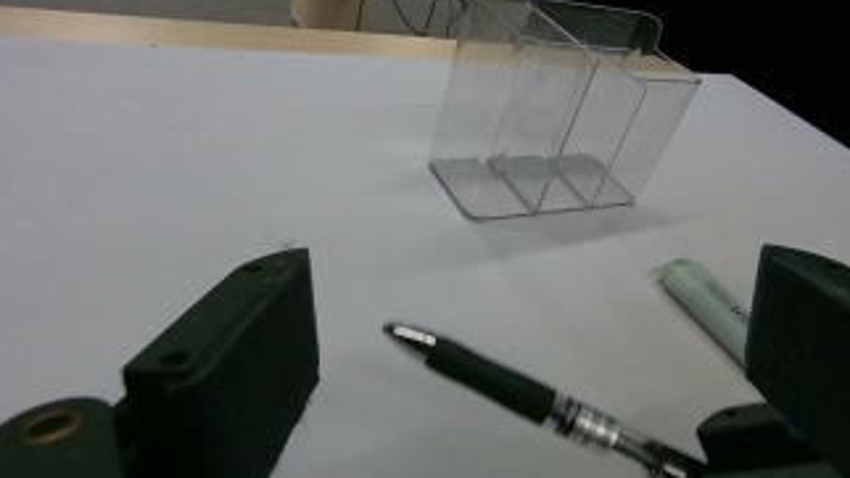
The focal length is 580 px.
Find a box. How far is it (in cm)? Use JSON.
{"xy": [550, 106], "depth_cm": 27.4}
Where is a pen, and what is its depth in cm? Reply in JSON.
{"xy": [510, 386], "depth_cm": 16.5}
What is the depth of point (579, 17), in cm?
32.1
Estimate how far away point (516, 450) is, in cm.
20.2
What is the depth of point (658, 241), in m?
0.341
